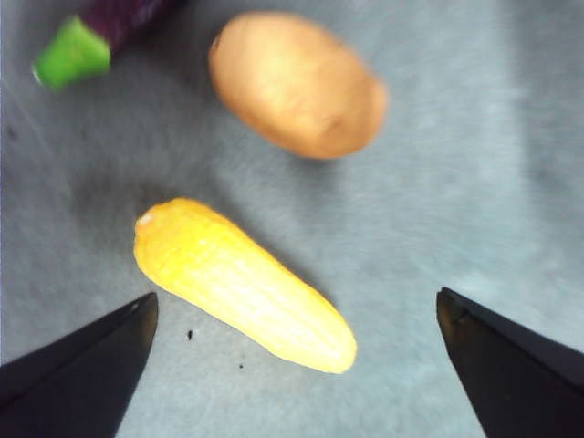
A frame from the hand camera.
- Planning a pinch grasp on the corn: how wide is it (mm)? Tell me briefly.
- The corn is roughly 38 millimetres across.
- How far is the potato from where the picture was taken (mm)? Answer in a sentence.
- By my estimate, the potato is 185 millimetres from the camera.
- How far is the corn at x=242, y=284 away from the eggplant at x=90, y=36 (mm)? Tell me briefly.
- The corn and the eggplant are 125 millimetres apart.
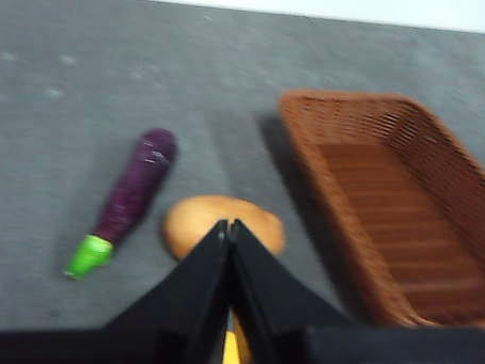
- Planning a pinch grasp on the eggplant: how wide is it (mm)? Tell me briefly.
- The eggplant is roughly 33 millimetres across.
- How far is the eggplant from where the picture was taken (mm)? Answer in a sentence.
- By my estimate, the eggplant is 387 millimetres from the camera.
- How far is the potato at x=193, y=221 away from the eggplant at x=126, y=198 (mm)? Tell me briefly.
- The potato and the eggplant are 62 millimetres apart.
